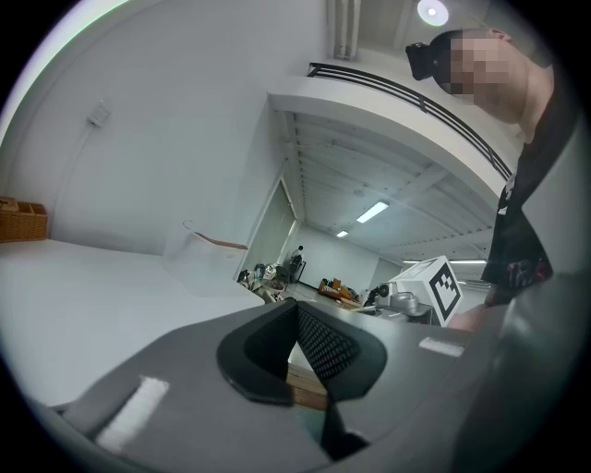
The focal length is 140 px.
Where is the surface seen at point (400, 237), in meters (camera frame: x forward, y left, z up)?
(3.889, -3.390, -0.089)

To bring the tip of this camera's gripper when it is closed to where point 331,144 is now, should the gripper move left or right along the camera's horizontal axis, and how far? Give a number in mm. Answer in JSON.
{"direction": "right", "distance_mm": 525}

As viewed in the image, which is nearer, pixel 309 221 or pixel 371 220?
pixel 371 220

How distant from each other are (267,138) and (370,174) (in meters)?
1.704

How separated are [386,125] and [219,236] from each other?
197.8 centimetres

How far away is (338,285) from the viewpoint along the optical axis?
550.4 cm

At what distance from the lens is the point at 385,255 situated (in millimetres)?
6227

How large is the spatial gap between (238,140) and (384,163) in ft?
6.279

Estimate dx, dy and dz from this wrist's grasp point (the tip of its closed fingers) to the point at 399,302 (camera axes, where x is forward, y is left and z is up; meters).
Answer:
(0.022, -0.114, -0.026)

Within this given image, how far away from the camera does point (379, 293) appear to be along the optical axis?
0.175 meters

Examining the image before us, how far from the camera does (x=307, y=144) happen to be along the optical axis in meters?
2.001

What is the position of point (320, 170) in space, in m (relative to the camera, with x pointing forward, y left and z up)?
(2.552, -0.496, 1.266)

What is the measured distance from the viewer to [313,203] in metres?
4.312

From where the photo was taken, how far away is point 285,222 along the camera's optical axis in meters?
4.544

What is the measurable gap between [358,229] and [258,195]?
405.1 centimetres

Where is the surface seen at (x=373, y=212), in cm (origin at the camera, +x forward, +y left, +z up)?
(245.6, -150.0, 44.5)

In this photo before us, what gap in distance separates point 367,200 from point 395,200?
668 millimetres

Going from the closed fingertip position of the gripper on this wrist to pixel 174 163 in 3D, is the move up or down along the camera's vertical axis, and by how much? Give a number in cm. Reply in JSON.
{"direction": "up", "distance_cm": 48.8}

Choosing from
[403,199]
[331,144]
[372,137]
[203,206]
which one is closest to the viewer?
[203,206]

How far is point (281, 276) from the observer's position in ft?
16.158

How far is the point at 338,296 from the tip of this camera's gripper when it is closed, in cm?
614.7

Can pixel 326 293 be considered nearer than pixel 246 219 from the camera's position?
No

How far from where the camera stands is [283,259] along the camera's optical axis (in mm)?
5433

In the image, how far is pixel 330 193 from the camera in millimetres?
3284

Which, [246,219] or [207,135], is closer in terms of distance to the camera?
[207,135]

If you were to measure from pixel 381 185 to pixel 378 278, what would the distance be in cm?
482.9

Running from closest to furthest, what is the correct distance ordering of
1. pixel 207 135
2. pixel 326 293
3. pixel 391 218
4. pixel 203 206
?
pixel 207 135, pixel 203 206, pixel 391 218, pixel 326 293
